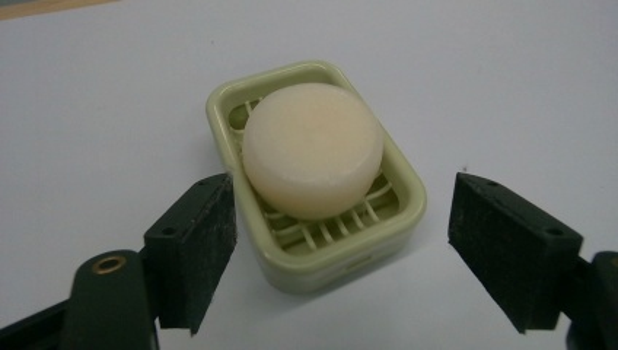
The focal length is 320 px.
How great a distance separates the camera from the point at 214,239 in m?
0.08

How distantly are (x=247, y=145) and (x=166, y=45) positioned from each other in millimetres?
161

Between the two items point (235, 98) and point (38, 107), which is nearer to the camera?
point (235, 98)

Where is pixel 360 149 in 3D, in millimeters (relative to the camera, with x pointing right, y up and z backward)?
(24, 11, -144)

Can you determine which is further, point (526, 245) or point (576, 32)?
point (576, 32)

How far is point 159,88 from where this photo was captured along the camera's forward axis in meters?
0.23

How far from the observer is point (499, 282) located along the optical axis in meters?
0.08

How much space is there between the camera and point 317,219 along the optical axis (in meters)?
0.15

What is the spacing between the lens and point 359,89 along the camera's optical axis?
0.23m

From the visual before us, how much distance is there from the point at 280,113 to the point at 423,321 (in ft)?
0.40

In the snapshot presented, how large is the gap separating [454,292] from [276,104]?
0.13m

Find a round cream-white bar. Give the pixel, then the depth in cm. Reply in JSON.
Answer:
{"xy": [314, 149], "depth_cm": 14.2}

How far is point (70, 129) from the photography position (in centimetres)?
20.5

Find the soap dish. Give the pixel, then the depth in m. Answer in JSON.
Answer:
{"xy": [407, 212], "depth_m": 0.145}

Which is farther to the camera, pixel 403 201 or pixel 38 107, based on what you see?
pixel 38 107

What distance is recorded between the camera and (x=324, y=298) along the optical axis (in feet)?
0.50

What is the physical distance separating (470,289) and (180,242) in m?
0.15

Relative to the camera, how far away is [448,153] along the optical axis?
0.20 meters

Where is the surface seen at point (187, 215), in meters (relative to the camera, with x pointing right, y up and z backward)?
(-0.029, -0.010, -0.075)
